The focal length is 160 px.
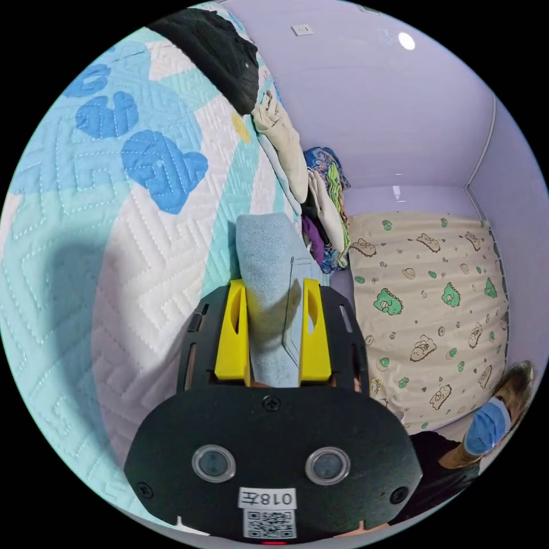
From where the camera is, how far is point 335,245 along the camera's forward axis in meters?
0.892

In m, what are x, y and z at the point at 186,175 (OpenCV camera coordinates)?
(-0.088, -0.102, 0.124)

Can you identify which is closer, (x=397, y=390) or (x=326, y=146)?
(x=397, y=390)

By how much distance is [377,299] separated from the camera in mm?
1313

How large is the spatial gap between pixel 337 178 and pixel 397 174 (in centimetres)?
102.2

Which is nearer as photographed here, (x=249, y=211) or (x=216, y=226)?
(x=216, y=226)

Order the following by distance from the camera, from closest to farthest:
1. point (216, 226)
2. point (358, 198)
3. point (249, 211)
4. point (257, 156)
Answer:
1. point (216, 226)
2. point (249, 211)
3. point (257, 156)
4. point (358, 198)

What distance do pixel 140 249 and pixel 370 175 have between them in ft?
7.651

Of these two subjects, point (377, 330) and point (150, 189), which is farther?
point (377, 330)

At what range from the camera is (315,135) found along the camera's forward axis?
1.172 metres

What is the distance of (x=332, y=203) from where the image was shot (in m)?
0.823

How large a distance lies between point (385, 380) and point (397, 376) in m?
0.131

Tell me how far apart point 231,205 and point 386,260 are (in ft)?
5.423

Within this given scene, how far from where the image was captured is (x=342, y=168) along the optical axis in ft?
5.046

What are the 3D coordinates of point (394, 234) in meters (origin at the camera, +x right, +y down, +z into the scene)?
(1.275, -0.471, 1.409)

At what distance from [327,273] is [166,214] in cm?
162.9

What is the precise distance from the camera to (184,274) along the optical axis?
12.1 centimetres

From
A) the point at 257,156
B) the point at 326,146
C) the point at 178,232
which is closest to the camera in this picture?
the point at 178,232

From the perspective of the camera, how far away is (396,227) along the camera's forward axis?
4.648 ft

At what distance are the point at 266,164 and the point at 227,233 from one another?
0.295 meters

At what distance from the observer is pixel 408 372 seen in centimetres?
106.1

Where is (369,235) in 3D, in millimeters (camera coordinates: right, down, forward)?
(1010, -470, 1536)

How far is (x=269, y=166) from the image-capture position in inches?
14.60
